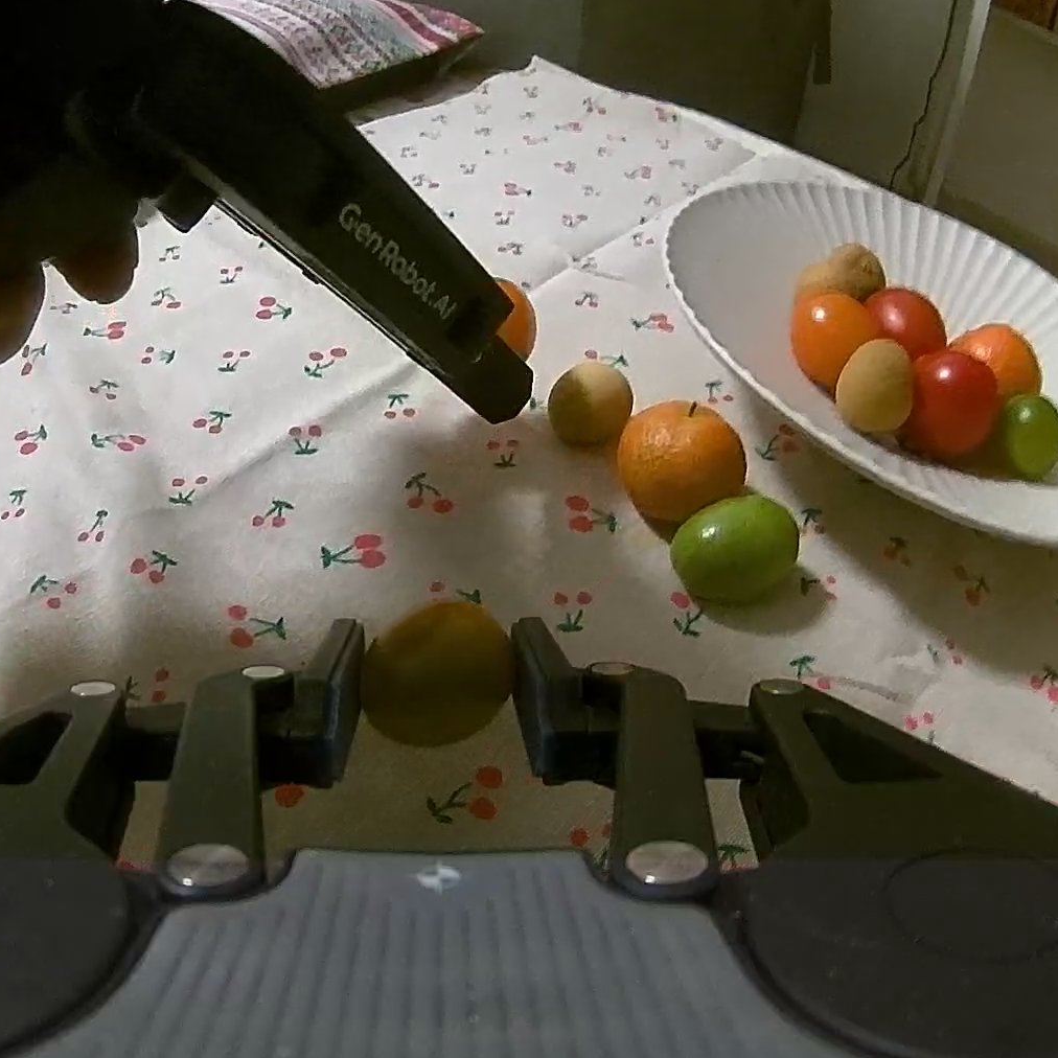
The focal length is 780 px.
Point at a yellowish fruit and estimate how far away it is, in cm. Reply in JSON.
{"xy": [438, 673], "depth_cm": 13.1}
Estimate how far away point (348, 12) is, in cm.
45.9
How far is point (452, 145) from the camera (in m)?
0.419
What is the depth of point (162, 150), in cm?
10.6
